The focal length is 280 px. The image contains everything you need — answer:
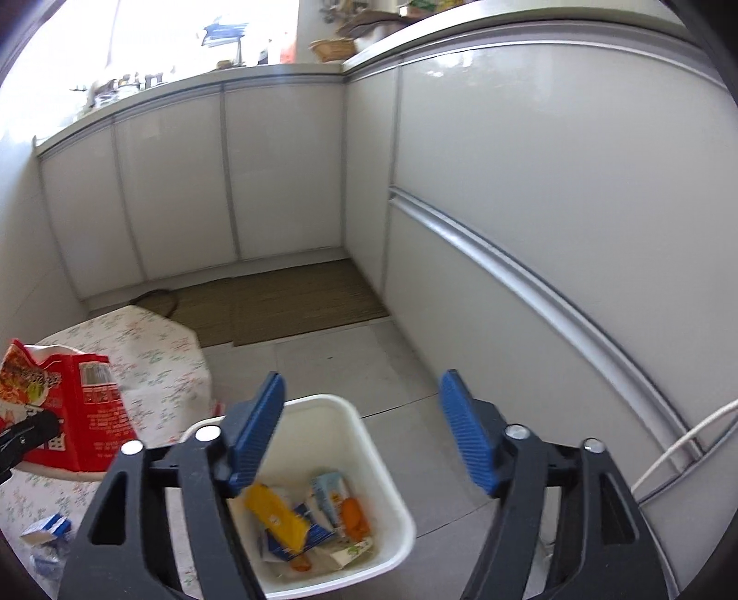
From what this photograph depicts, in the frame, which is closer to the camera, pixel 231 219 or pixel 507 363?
pixel 507 363

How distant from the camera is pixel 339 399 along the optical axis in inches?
13.02

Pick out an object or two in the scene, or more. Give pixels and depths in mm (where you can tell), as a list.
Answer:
- yellow wrapper (276, 516)
- white bin (364, 443): 286 mm
- brown mat (286, 304): 918 mm
- blue-and-white packet (46, 535)
- white cable (682, 443)

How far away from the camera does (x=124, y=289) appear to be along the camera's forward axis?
84.9 centimetres

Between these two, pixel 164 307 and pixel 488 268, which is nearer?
pixel 488 268

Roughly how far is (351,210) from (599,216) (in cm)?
82.7

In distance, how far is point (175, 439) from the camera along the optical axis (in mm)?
264

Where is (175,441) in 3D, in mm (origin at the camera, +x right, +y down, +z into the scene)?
(-230, 166, 262)

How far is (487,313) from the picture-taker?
0.399 m

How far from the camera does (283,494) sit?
40.5 centimetres

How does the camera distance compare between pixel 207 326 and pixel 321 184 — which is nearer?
pixel 207 326

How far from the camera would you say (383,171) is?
645mm

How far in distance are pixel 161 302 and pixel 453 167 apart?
106.7 centimetres

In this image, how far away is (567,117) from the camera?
19.1 cm

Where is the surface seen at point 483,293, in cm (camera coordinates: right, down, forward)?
(18.1, -1.8, 40.1)

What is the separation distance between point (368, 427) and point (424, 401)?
14.9cm

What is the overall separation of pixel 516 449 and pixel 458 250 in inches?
16.24

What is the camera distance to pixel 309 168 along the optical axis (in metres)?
0.874
